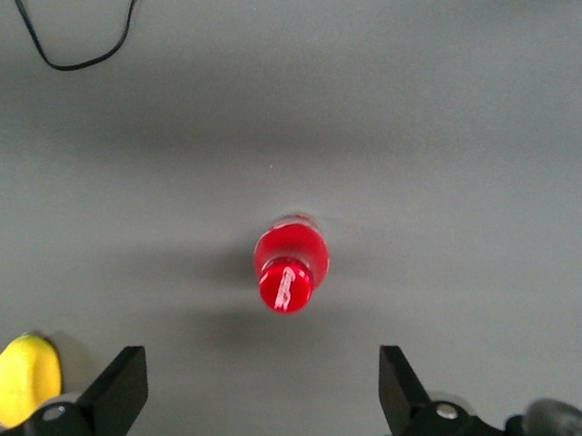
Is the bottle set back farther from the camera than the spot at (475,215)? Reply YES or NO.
NO

